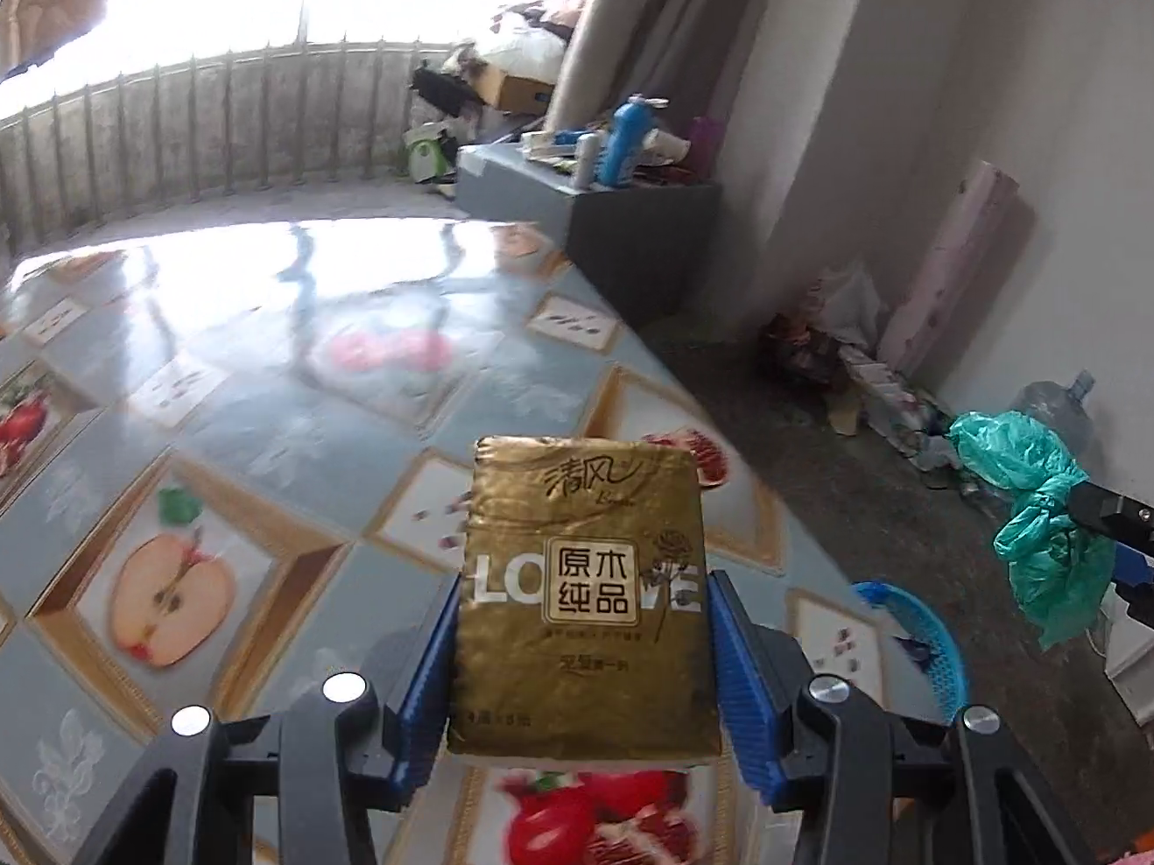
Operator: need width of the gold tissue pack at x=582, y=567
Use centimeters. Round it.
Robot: 5 cm.
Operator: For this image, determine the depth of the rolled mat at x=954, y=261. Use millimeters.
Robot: 1110 mm.
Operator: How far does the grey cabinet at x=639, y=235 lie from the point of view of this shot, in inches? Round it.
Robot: 43 in.
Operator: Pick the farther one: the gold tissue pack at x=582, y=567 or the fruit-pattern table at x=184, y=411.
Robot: The fruit-pattern table.
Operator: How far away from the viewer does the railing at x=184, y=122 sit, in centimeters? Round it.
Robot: 130 cm.
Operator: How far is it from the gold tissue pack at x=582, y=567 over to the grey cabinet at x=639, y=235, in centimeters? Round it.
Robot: 110 cm.
